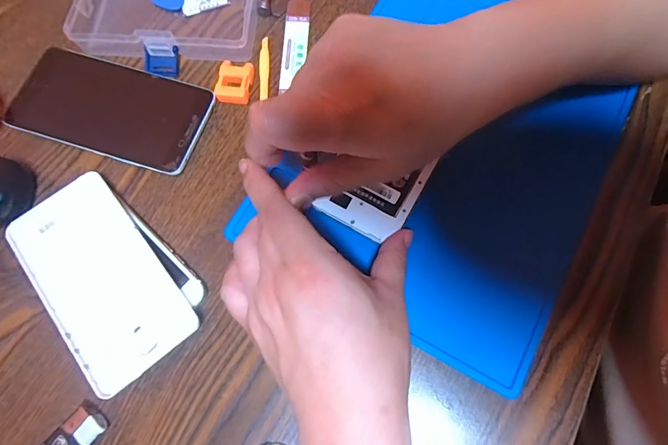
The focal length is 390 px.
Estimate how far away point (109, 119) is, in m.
0.311
